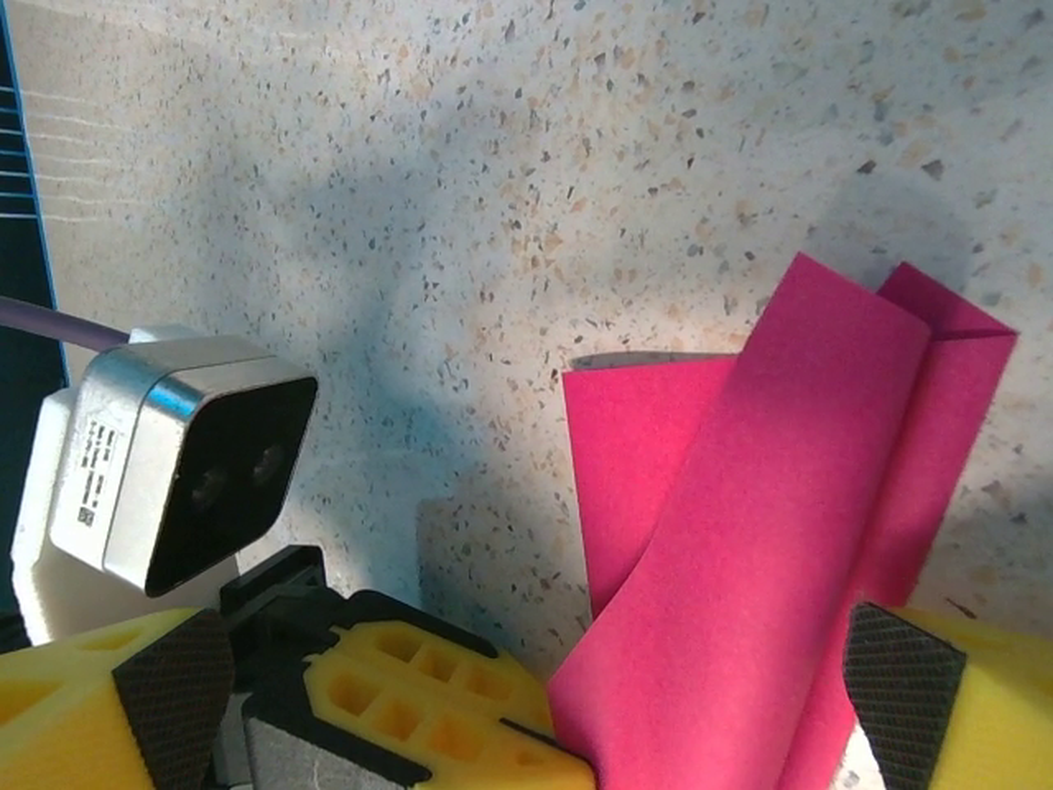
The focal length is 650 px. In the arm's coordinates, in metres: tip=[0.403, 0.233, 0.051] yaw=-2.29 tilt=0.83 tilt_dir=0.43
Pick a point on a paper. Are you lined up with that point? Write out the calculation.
Paper: pixel (681, 692)
Spot straight below the gripper: (657, 578)
Gap right in the image ≈ 0.006 m
Gap up in the image ≈ -0.020 m
Image right, in the arm's axes = (cos(yaw), sin(yaw)) = (cos(-2.29), sin(-2.29)) = (-0.659, -0.752)
Image up, in the arm's axes = (-sin(yaw), cos(yaw)) = (0.752, -0.659)
Move = gap right * image right + gap up * image up = 0.006 * (-0.659, -0.752) + (-0.020) * (0.752, -0.659) = (-0.019, 0.009) m
New position = tip + move = (0.403, 0.233) + (-0.019, 0.009) = (0.384, 0.242) m
Length of the move = sqrt((-0.019)^2 + 0.009^2) = 0.021 m
Lined up (within 0.02 m)? 0.021 >= 0.02, so no
